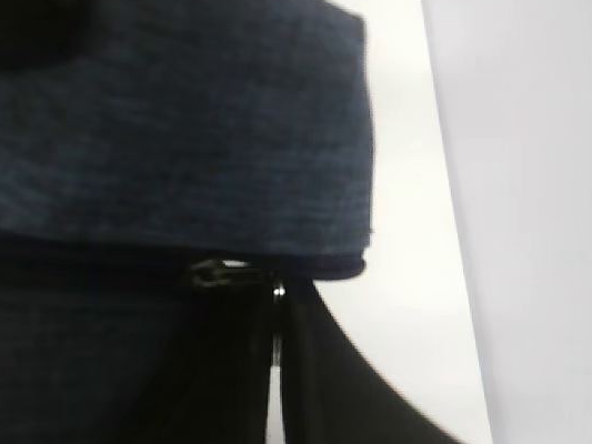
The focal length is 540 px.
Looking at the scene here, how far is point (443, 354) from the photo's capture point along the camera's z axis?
34.7 centimetres

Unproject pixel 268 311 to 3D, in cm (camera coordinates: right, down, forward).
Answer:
(-0.5, 1.6, 10.0)

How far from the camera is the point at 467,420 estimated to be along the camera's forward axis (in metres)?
0.346

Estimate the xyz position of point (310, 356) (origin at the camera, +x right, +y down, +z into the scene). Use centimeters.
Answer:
(0.2, 2.1, 8.5)

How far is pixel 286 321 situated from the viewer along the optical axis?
0.322ft

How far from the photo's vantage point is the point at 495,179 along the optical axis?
35.7 centimetres

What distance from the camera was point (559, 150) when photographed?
1.061 feet

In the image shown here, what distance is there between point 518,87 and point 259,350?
31.5 centimetres

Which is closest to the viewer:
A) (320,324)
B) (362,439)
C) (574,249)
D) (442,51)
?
(362,439)

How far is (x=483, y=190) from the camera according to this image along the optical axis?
1.192 ft

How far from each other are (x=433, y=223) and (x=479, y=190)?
0.122 ft

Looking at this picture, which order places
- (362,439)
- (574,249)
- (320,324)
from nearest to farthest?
1. (362,439)
2. (320,324)
3. (574,249)

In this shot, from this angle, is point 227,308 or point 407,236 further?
point 407,236

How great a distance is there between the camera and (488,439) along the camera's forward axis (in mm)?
353

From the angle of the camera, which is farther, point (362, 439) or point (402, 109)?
point (402, 109)

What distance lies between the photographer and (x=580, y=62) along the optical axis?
1.031 feet

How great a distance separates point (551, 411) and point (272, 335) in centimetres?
28.7

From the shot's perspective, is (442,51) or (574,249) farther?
(442,51)

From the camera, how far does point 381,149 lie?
35.8 cm

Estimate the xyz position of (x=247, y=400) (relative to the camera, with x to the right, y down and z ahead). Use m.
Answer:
(-0.006, 0.024, 0.074)

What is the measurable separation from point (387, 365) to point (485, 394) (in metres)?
0.084

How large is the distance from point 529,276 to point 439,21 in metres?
0.195

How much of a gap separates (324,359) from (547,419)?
294 mm
